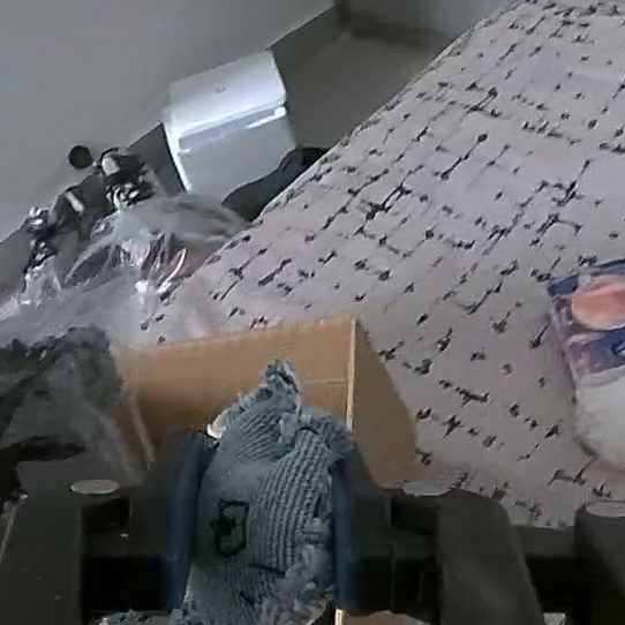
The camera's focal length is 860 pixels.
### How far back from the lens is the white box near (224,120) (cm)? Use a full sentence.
The estimated depth of the white box near (224,120) from the camera is 138.0cm.

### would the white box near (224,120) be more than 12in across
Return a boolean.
False

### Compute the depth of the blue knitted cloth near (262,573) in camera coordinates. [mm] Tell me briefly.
The blue knitted cloth near (262,573) sits 118mm from the camera.

